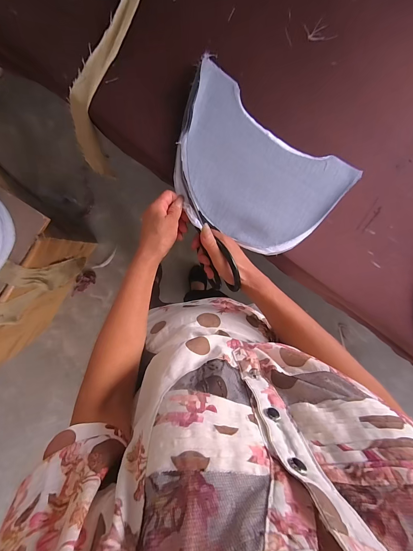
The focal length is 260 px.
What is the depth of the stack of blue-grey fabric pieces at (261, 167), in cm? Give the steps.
Edges: (200, 60), (358, 180)
Real size ≈ 31.5 cm
Apparent size = √((358 − 200)² + (180 − 60)²) = 198 px
Distance from the camera = focal length × real size / apparent size = 260 × 31.5 / 198 = 41.4 cm
